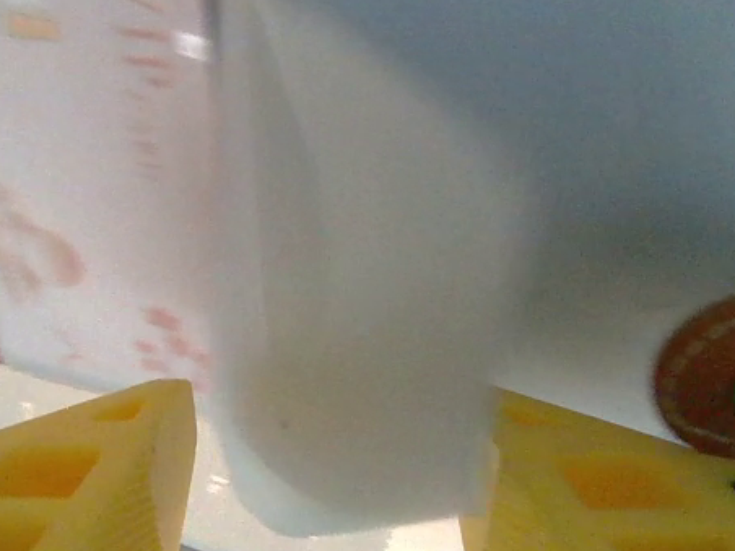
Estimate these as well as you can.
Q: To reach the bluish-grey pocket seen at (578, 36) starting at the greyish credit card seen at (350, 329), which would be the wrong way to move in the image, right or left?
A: left
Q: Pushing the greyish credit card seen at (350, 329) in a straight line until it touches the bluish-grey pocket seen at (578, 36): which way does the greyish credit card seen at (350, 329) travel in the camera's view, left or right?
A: right
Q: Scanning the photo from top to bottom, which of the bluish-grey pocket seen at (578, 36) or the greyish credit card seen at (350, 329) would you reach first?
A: the bluish-grey pocket
